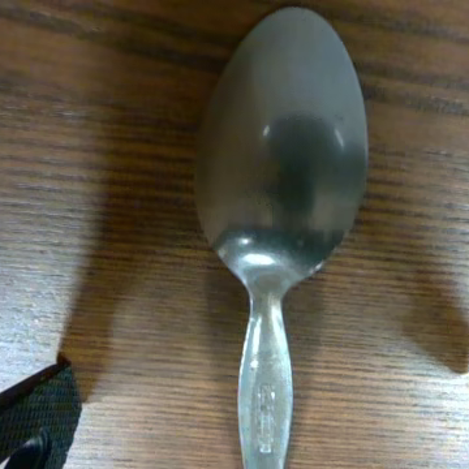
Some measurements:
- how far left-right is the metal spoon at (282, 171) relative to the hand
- right: 0.001 m
